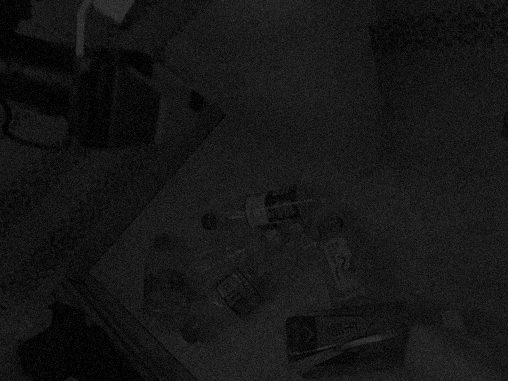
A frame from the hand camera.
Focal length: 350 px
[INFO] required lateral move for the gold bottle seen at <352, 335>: right
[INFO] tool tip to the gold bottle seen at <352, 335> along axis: 20.2 centimetres
